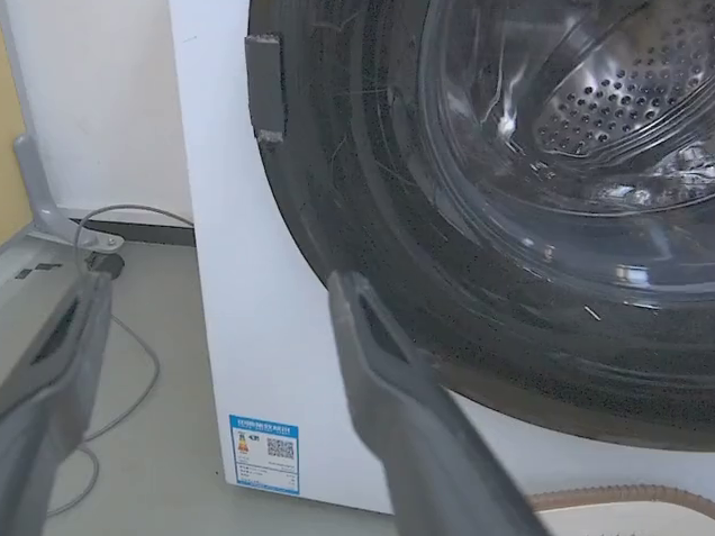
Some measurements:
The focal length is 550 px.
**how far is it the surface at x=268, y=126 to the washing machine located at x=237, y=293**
6.4 inches

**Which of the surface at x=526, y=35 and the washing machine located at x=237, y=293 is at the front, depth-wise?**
the surface at x=526, y=35

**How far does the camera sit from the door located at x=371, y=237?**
14.9 inches

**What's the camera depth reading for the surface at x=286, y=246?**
16.2 inches

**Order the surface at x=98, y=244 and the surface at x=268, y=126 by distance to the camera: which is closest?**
the surface at x=268, y=126

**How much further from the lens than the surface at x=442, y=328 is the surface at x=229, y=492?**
8.1 inches

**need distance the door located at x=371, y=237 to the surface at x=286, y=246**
2.7 inches

